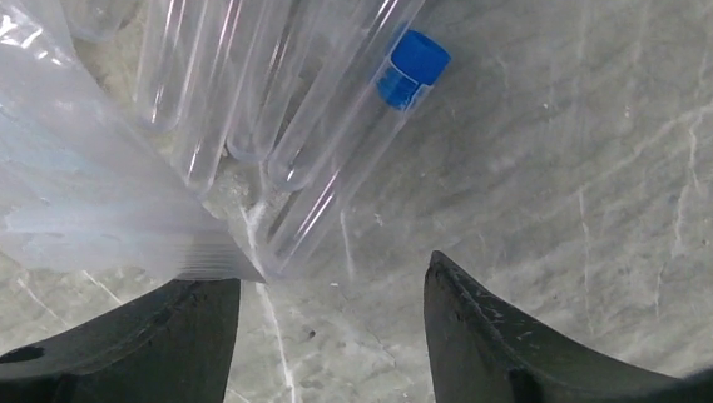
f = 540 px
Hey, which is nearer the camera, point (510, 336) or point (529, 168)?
Point (510, 336), by the look of it.
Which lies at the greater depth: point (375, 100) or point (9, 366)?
Point (375, 100) is deeper.
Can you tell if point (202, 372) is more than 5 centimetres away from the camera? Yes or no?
Yes.
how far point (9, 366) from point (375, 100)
It comes to 10.4 centimetres.
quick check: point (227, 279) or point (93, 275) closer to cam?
The nearer one is point (227, 279).
